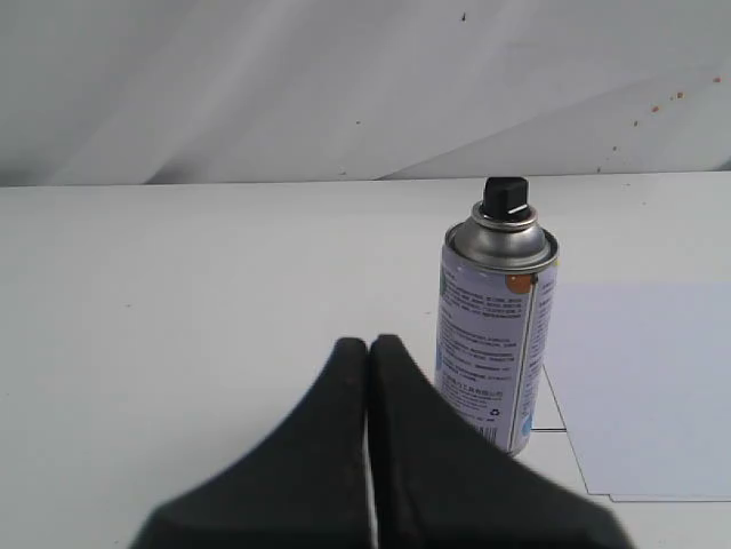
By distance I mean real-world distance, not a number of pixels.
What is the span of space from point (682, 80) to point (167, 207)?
1.951ft

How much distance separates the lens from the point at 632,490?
1.027ft

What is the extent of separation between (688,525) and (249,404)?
0.260 meters

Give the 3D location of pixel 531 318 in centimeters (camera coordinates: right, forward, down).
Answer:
(8.4, 28.2, 3.4)

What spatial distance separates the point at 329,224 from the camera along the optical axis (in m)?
0.597

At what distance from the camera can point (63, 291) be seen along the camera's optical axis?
0.497 metres

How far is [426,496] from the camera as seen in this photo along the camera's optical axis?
2.53 inches

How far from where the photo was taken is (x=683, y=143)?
675mm

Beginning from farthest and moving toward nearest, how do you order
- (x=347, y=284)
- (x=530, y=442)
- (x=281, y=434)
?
(x=347, y=284) → (x=530, y=442) → (x=281, y=434)

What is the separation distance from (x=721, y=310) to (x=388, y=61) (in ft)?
1.304

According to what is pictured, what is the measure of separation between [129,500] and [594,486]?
258mm

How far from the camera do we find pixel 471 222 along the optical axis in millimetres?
284

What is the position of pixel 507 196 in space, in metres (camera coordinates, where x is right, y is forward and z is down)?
(0.068, 0.267, -0.025)

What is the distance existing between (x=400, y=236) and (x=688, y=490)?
0.329 metres

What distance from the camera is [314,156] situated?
67.9cm

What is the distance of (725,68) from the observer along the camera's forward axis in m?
0.626

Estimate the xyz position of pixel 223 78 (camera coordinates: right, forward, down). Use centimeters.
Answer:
(-15.6, 62.8, -19.0)

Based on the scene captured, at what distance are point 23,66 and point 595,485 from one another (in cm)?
67.1

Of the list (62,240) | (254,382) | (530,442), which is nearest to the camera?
(530,442)

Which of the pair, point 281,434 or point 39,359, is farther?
point 39,359

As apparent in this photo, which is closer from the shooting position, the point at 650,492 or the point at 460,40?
the point at 650,492

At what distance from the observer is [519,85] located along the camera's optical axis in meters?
0.634
